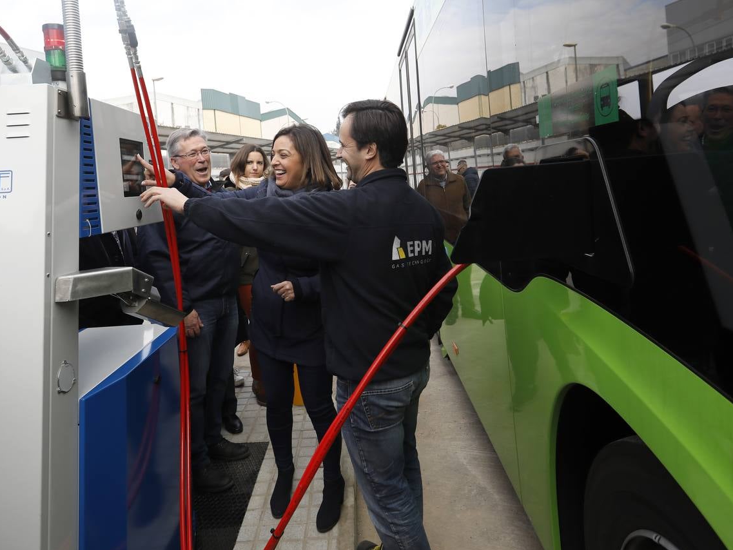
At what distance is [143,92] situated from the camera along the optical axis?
1765 millimetres

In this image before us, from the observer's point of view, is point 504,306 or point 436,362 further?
point 436,362

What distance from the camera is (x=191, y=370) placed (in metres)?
3.14

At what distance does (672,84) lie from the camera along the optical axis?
123 centimetres

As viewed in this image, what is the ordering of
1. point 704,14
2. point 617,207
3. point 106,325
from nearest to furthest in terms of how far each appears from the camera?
point 704,14, point 617,207, point 106,325

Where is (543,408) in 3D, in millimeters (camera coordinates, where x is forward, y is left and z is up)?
(2023, -615, -464)

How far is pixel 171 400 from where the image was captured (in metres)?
2.18

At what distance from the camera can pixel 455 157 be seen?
12.3ft

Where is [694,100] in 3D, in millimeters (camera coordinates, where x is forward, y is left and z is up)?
(1148, -640, 340)

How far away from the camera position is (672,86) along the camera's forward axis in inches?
48.3

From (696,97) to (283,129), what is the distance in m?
1.91

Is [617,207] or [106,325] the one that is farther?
[106,325]

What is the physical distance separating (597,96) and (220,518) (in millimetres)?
2584

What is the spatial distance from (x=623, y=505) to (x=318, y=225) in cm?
112

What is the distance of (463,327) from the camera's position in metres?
3.99

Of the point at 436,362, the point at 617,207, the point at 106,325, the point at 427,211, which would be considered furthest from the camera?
the point at 436,362

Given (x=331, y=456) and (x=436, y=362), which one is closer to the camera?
(x=331, y=456)

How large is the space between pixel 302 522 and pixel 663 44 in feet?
8.16

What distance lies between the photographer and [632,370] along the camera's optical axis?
1.36 metres

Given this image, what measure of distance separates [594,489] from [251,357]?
10.9ft

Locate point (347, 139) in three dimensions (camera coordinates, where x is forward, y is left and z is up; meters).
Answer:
(1.94, 0.07, 0.45)

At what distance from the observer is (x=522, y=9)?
2219 millimetres

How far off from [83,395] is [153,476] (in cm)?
55
